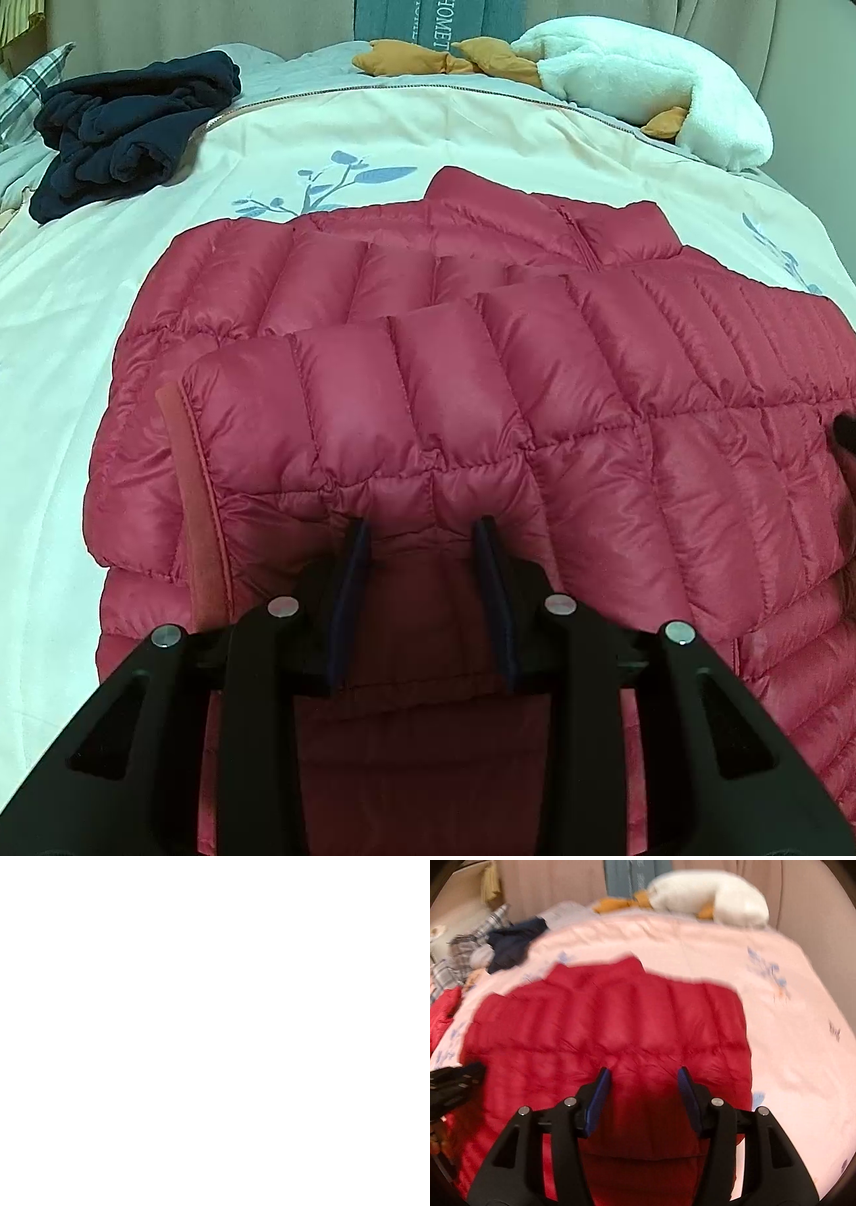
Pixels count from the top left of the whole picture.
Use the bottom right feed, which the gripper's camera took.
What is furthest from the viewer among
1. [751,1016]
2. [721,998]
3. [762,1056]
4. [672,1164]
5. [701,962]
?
[701,962]

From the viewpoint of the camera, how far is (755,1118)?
0.187ft

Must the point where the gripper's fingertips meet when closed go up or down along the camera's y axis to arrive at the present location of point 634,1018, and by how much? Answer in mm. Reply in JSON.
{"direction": "up", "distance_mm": 45}

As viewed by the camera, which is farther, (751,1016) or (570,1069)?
(751,1016)

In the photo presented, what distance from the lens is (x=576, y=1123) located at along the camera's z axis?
0.200ft

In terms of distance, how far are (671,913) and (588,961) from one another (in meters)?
0.338

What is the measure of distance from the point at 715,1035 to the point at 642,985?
0.083 m

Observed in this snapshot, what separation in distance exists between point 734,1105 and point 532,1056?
16.0cm

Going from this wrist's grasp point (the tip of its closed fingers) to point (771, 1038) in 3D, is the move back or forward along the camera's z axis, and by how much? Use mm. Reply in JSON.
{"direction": "forward", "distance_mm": 45}

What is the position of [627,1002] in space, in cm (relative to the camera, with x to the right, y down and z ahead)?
(-1.4, -2.3, 14.2)

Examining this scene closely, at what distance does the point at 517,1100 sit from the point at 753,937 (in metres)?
0.619

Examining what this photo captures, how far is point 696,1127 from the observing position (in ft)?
0.213

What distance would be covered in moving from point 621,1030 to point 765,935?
1.823 feet

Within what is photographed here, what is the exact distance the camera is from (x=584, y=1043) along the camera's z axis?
0.395 feet

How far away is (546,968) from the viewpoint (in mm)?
364

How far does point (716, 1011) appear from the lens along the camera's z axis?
5.15 inches

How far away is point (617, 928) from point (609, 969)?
0.248m

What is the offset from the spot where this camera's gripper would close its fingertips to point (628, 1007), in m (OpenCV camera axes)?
(-0.014, -0.055, 0.010)

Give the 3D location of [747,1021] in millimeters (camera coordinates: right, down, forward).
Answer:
(147, -10, 198)

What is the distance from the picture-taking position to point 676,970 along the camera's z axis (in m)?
0.294

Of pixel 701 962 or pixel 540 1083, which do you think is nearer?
pixel 540 1083

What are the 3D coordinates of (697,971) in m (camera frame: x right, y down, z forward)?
(0.101, -0.108, 0.287)

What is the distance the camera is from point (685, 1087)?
0.091 m

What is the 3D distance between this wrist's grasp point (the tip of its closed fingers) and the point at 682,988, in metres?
0.086

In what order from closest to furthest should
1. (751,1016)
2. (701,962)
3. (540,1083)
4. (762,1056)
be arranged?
(540,1083)
(762,1056)
(751,1016)
(701,962)

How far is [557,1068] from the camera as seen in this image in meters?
0.110

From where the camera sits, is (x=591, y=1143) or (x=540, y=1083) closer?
(x=591, y=1143)
